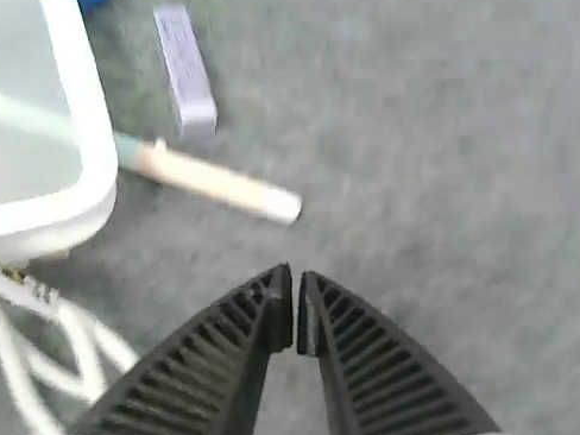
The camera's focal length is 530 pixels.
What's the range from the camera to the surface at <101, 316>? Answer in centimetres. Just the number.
21.6
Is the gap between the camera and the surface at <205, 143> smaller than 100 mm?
No.
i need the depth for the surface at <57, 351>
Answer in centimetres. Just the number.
20.9
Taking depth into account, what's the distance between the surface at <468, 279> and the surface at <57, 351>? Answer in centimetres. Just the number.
17.5
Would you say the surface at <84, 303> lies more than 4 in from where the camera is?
Yes.
